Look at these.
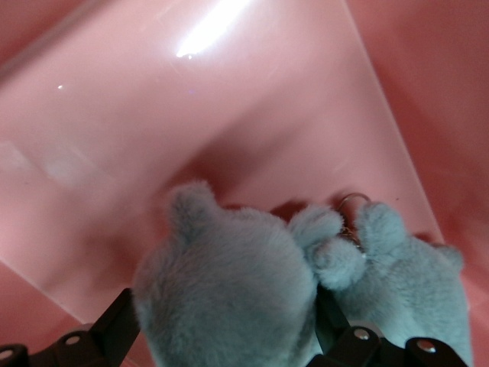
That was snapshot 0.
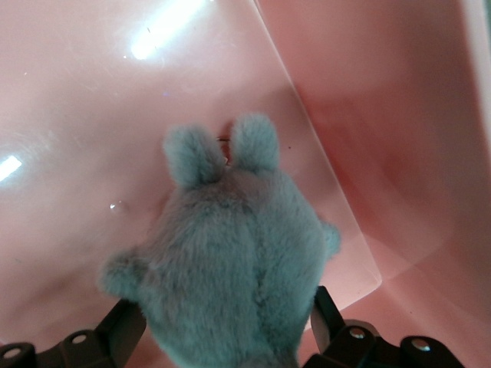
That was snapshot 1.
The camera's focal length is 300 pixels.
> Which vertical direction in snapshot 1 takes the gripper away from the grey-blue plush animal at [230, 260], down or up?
Down.
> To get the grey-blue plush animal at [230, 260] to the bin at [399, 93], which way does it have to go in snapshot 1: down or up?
Up.
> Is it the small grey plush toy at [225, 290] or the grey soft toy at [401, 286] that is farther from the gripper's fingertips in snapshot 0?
The grey soft toy.
